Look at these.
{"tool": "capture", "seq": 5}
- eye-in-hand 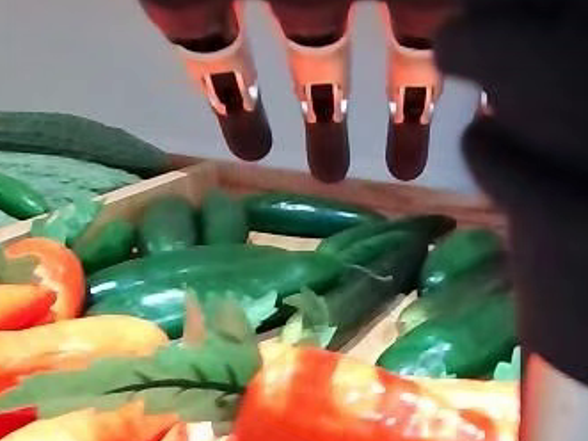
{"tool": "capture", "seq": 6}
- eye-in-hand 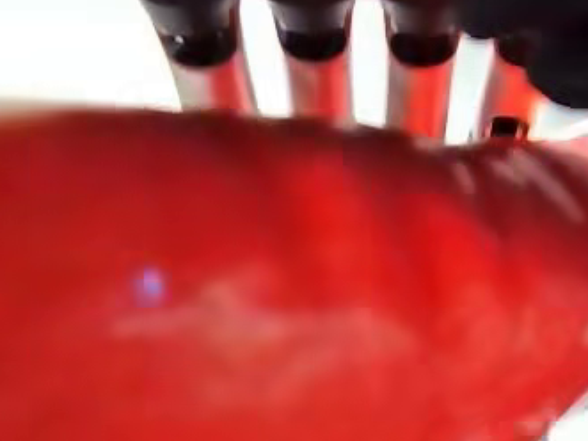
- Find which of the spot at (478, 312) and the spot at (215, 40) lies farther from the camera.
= spot at (215, 40)
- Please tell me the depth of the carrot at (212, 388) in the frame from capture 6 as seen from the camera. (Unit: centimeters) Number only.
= 3.8
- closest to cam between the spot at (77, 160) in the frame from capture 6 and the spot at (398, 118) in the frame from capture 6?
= spot at (77, 160) in the frame from capture 6
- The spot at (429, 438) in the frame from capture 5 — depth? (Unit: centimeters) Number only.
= 11.2
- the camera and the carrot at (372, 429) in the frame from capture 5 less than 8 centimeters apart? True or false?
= False.
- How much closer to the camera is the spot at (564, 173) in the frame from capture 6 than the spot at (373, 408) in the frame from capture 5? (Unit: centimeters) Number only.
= 5.2
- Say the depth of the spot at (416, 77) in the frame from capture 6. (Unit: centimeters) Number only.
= 10.3
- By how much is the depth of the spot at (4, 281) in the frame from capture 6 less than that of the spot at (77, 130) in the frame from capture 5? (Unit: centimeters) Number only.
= 53.8
